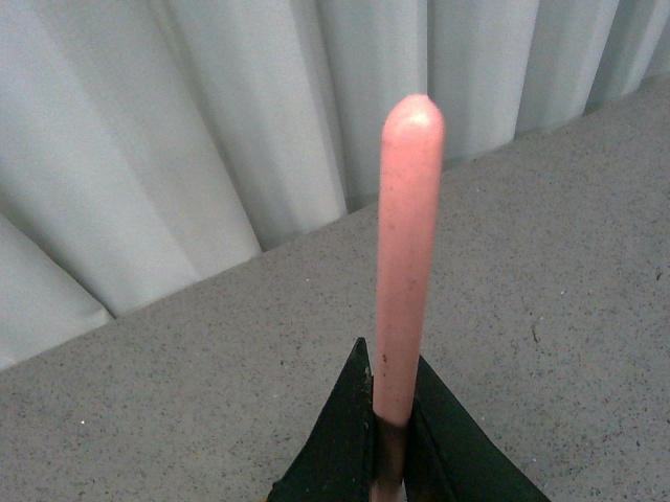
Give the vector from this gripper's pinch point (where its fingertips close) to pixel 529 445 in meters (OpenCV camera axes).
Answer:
(0.129, 0.111, 0.191)

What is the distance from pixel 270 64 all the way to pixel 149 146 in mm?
119

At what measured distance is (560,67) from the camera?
49.9 centimetres

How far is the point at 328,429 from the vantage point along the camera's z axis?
2.71 inches

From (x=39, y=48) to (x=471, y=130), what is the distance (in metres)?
0.44

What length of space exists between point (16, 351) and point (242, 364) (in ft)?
0.76

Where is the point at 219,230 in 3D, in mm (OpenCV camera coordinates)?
(-116, -25, 415)

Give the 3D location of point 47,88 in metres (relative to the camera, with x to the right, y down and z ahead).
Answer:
(-0.194, -0.113, 0.278)

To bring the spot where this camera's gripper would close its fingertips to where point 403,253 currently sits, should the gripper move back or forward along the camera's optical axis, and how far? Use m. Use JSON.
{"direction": "back", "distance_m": 0.039}

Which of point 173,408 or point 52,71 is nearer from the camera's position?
point 52,71

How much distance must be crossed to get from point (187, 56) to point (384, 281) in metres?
0.35

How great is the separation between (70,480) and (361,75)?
444 mm

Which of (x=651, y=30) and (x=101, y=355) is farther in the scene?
(x=651, y=30)

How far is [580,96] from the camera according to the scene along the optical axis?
1.716 feet

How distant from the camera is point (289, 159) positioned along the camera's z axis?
42.0 cm

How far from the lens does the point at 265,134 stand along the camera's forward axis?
1.318 ft

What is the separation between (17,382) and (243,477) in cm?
25.7

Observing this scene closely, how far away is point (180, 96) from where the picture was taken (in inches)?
13.05

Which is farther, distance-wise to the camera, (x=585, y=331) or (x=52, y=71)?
(x=585, y=331)

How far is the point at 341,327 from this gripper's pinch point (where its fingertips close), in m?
0.28

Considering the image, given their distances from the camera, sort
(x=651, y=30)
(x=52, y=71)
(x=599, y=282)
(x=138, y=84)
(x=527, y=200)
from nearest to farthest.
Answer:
(x=52, y=71) → (x=138, y=84) → (x=599, y=282) → (x=527, y=200) → (x=651, y=30)

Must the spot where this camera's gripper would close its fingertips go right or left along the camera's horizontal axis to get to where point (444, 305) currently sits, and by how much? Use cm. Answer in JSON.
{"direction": "right", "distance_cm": 9.1}

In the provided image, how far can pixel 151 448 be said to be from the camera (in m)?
0.33

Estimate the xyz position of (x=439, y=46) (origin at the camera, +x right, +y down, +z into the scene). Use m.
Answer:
(0.116, -0.235, 0.463)

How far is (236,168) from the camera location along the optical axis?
423 mm

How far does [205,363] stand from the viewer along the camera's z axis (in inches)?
14.83

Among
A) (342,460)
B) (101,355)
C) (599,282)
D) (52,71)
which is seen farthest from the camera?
(101,355)
